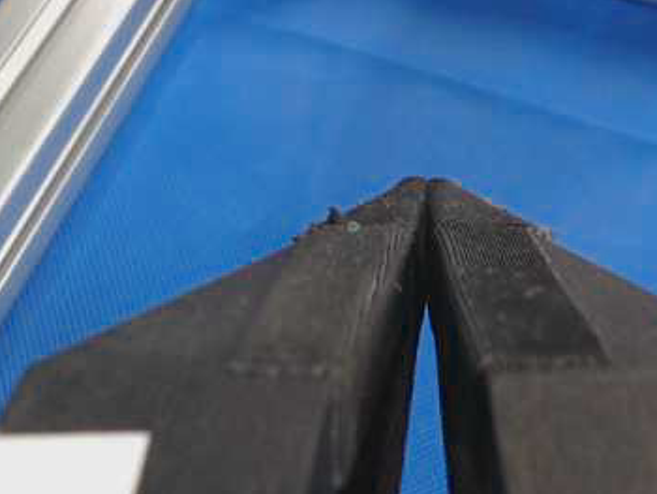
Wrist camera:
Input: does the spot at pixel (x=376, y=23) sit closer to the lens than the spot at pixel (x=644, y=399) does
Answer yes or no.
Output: no
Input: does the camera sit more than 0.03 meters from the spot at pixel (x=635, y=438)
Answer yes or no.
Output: yes
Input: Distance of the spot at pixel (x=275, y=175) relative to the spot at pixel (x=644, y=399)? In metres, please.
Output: 0.22
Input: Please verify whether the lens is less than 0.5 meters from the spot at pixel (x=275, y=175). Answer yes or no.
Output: yes
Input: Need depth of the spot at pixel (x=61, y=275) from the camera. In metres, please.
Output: 0.27
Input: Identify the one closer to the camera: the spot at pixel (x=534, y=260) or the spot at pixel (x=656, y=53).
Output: spot at pixel (x=534, y=260)
